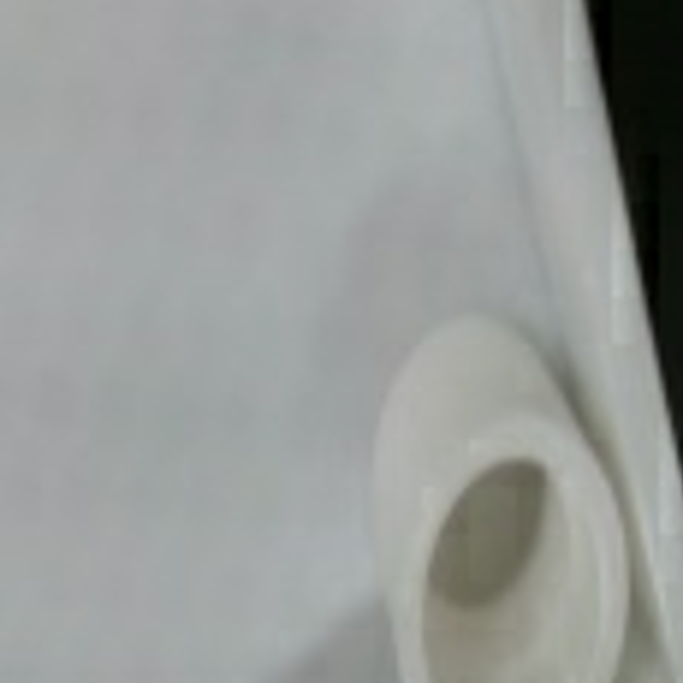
1. Based on this photo, what's the distance between the point at (406, 282) and the point at (8, 133) (cm)? Roughly is fine. Spell it out.
Six centimetres.
2. Based on this photo, what's the distance between the point at (109, 299) and the point at (501, 32) (cm)? Roughly is fine. Spell it out.
Six centimetres.
3. Based on this photo, what's the distance between the point at (20, 299) and the point at (323, 650) (cm)? Roughly is fine. Spell it out.
Six centimetres.
4. Compute the depth of the point at (109, 299) in camera coordinates. I need it in cm. Roughly is fine. Spell it out.
Fourteen centimetres.
